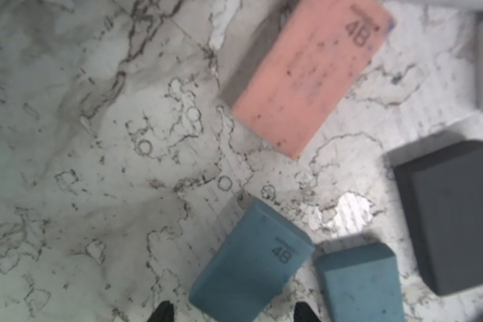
(1) Seen from the camera, in which direction would pushing the black eraser at pixel (447, 182) sideways first bring it nearer to the blue eraser at pixel (267, 247): left or right?
Solution: Left
(2) If you scatter-plot the objects' pixel coordinates on matplotlib's default y-up axes without inverting them, which of the pink eraser at pixel (331, 36) or the blue eraser at pixel (267, 247) is plotted higher?
Solution: The blue eraser
(3) To hold on to the pink eraser at pixel (331, 36) with a single half-width crop, which side should I cut away, left or right?
Solution: Left
(4) Of the black eraser at pixel (447, 182) and the pink eraser at pixel (331, 36), how many sit further left in the photo than the pink eraser at pixel (331, 36): one or none?
Solution: None
(5) Measuring in pixels up from the bottom edge of the photo, is the blue eraser at pixel (267, 247) at a greater height than the pink eraser at pixel (331, 36)?
Solution: No
